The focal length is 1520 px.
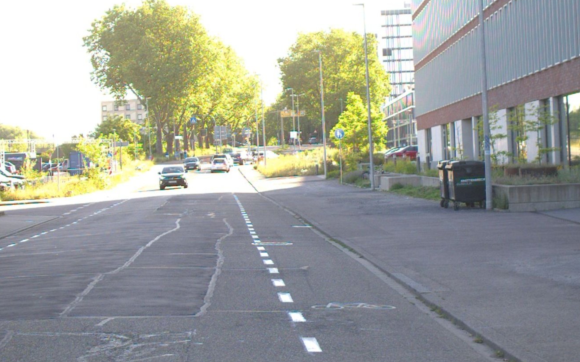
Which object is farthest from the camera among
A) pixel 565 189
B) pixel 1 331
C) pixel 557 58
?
pixel 557 58

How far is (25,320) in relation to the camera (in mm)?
14677

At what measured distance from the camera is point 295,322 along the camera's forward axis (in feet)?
46.8

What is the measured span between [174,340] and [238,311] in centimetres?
229

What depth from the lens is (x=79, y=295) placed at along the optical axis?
675 inches

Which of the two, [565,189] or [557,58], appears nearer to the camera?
[565,189]

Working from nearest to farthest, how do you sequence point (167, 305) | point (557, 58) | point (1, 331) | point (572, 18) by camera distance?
point (1, 331) < point (167, 305) < point (572, 18) < point (557, 58)

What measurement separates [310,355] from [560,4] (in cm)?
3853

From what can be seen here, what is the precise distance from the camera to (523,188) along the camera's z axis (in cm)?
3860

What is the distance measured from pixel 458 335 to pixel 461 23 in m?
66.8

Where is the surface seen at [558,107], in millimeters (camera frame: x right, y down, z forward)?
(9070, -2468, 51672)

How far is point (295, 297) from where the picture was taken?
1698cm

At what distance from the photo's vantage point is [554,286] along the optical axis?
1712 cm

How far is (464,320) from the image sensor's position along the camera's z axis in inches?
584

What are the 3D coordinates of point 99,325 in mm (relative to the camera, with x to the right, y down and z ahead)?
(-1787, 1347, 14174)

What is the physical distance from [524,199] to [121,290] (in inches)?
883

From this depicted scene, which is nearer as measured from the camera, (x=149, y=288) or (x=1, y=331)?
(x=1, y=331)

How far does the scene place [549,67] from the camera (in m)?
52.0

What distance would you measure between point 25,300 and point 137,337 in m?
3.82

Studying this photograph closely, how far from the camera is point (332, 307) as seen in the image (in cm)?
1582

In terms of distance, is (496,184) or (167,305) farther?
(496,184)

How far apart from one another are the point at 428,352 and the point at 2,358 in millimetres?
3409

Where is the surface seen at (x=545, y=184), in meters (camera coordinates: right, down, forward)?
(6.45, 0.10, 38.59)
